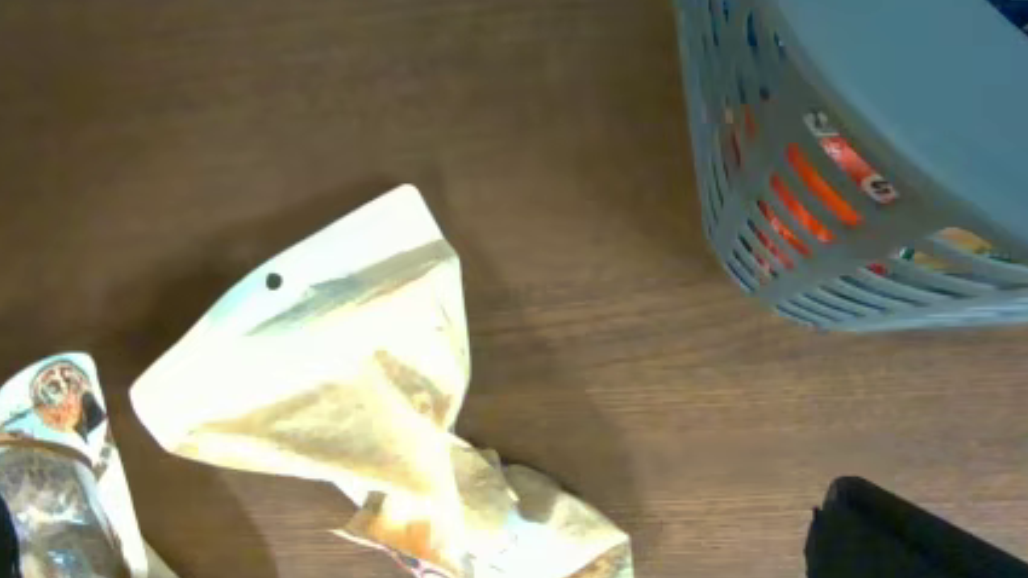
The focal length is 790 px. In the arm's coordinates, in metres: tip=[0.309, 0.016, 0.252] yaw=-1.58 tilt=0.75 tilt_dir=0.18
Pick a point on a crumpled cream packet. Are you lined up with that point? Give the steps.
Crumpled cream packet: pixel (359, 395)
Spot straight below the gripper: (525, 493)
Gap right in the image: about -0.067 m
Gap up in the image: about 0.037 m
Image right, in the arm's axes = (cos(yaw), sin(yaw)) = (cos(-1.58), sin(-1.58)) = (-0.009, -1.000)
Image up, in the arm's axes = (-sin(yaw), cos(yaw)) = (1.000, -0.009)
Move = gap right * image right + gap up * image up = -0.067 * (-0.009, -1.000) + 0.037 * (1.000, -0.009) = (0.038, 0.067) m
Target = tip + move = (0.309, 0.016) + (0.038, 0.067) = (0.347, 0.083) m
Distance to move = sqrt(0.038^2 + 0.067^2) = 0.077 m
Lined up (within 0.02 m)? 0.077 >= 0.02, so no
